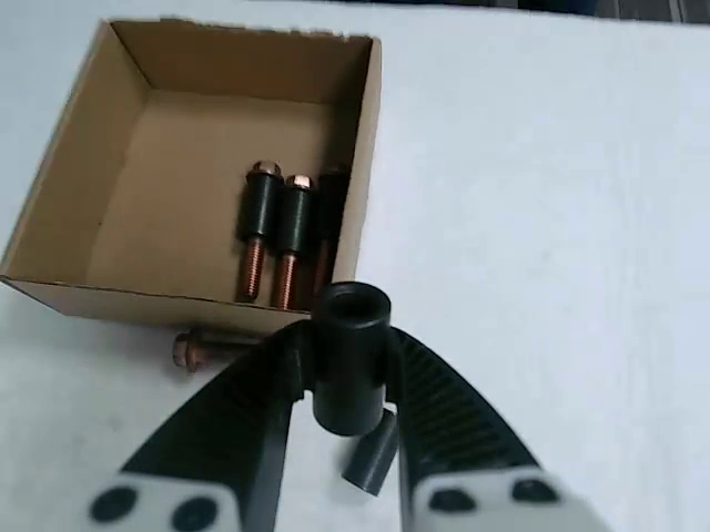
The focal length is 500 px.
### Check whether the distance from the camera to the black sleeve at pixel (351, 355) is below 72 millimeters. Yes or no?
no

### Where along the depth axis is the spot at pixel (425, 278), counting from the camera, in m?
0.268 meters

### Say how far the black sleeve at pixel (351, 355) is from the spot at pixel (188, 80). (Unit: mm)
262 millimeters

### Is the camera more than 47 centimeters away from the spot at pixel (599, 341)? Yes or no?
no

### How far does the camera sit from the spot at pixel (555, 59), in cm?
32.5 centimeters

